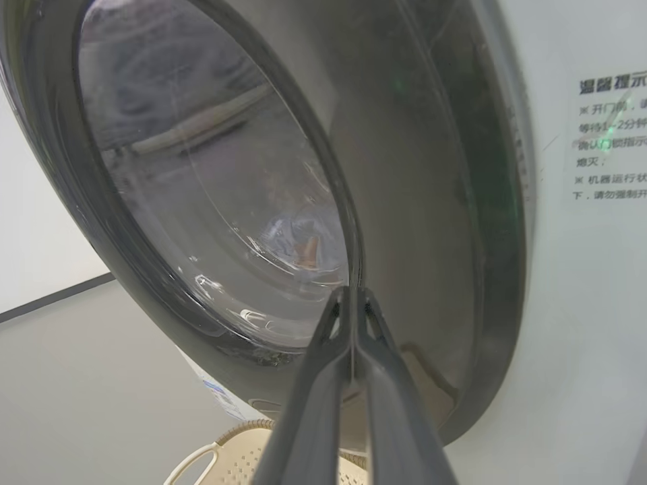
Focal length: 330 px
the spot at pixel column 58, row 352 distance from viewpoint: 1.003m
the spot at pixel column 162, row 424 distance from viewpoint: 0.666m
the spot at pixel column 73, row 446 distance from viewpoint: 0.678m
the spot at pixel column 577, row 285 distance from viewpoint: 0.111m
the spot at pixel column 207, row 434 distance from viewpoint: 0.617m
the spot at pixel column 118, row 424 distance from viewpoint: 0.703m
